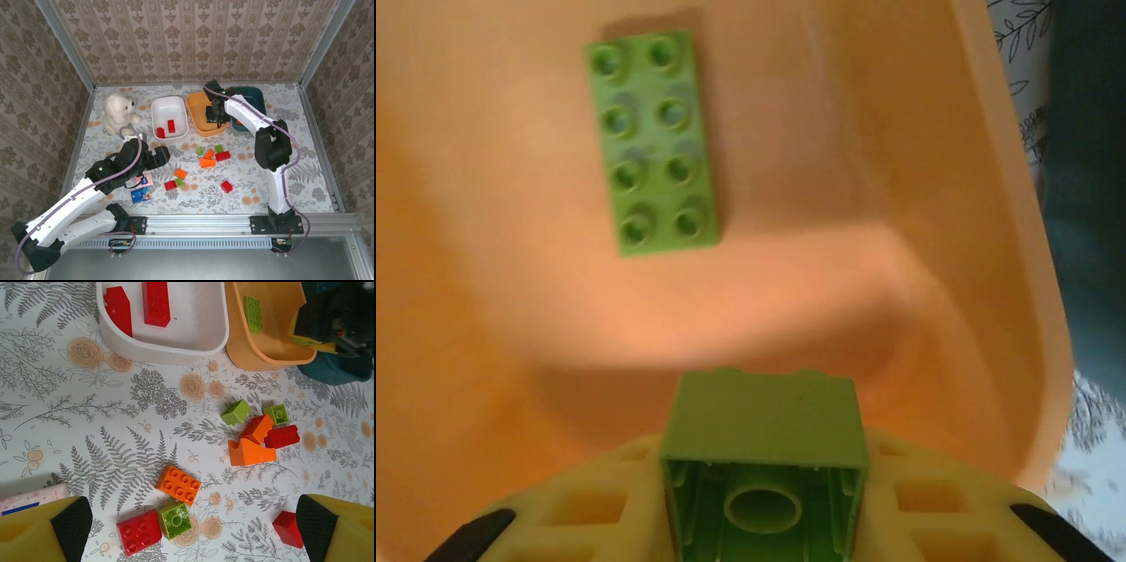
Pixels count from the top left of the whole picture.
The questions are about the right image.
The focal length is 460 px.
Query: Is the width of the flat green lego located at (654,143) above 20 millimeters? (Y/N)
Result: Y
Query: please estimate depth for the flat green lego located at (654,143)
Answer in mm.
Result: 135 millimeters
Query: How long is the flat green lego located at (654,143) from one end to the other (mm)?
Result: 63 millimeters
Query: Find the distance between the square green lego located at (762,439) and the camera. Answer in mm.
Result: 73 millimeters
